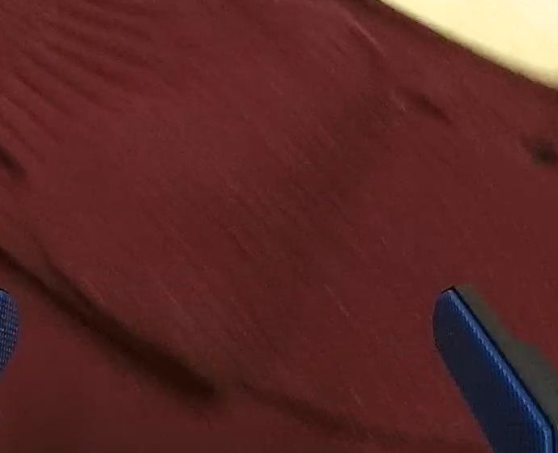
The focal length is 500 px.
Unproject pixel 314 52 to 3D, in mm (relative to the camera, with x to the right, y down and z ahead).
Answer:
(18, -81, 226)

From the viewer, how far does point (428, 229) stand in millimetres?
218

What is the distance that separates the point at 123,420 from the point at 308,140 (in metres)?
0.14

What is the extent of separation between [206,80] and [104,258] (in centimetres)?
9.1

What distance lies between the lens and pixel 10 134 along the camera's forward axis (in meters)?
0.20

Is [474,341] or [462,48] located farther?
[462,48]

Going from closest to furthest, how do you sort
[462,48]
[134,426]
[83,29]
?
[134,426]
[83,29]
[462,48]

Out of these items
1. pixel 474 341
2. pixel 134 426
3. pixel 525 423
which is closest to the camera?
pixel 525 423

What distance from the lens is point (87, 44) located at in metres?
0.21

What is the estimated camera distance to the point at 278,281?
201 millimetres

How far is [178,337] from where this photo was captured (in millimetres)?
188

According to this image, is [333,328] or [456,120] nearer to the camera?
[333,328]

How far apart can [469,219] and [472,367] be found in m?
0.14

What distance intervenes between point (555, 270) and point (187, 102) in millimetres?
192

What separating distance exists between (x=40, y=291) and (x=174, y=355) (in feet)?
0.21

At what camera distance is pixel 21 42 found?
8.25 inches

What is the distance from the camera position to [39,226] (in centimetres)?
19.1

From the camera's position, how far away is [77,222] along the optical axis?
0.19 meters

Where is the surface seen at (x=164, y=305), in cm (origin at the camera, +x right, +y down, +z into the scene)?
(-4.3, 3.1, 18.8)

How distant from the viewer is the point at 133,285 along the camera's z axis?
0.19 m

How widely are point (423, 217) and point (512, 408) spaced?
148 millimetres

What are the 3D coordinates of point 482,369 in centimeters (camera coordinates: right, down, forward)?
(4.0, 2.9, 9.1)

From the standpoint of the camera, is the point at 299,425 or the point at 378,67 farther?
the point at 378,67
